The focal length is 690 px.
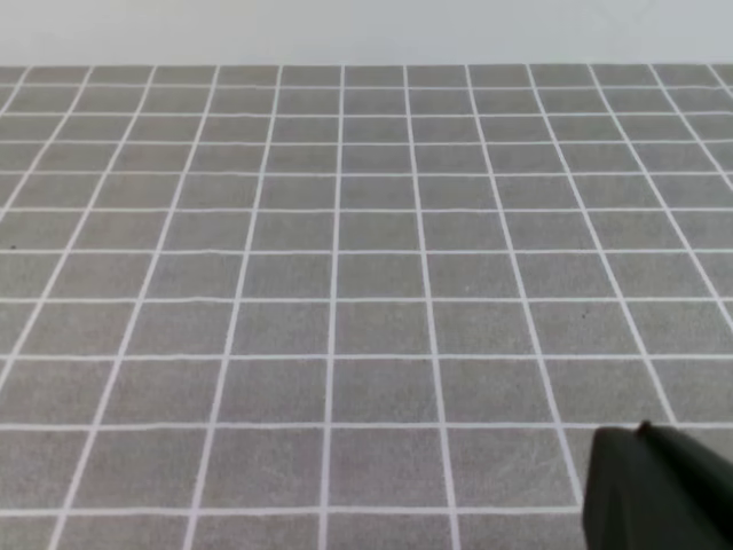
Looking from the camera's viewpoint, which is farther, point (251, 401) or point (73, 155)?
point (73, 155)

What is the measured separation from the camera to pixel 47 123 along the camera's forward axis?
1.834 ft

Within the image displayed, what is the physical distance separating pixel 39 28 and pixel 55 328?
0.366m

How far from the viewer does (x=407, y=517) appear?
0.980 feet

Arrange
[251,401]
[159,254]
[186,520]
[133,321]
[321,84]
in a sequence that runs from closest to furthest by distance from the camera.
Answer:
[186,520], [251,401], [133,321], [159,254], [321,84]

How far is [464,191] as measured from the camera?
491mm

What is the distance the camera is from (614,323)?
39.0cm

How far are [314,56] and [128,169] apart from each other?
0.223 m

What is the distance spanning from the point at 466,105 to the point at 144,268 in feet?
1.018

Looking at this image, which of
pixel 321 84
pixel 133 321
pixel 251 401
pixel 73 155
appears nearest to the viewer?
pixel 251 401

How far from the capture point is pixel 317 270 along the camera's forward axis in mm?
424

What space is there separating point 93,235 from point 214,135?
145mm

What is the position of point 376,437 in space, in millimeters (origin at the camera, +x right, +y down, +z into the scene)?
(10, 67, 330)

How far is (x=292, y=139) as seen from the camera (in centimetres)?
54.6

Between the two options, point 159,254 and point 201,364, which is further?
point 159,254

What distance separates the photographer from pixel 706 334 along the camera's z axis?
15.16 inches

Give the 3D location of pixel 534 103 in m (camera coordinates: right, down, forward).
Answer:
(0.151, -0.162, 0.590)

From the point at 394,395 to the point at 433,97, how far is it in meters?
0.336

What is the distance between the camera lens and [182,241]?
0.446m

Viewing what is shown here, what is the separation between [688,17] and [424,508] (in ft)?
1.750

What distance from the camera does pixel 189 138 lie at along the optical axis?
54.6 cm

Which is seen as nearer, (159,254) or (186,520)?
(186,520)

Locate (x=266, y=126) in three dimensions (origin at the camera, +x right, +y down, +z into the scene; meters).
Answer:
(-0.071, -0.136, 0.562)
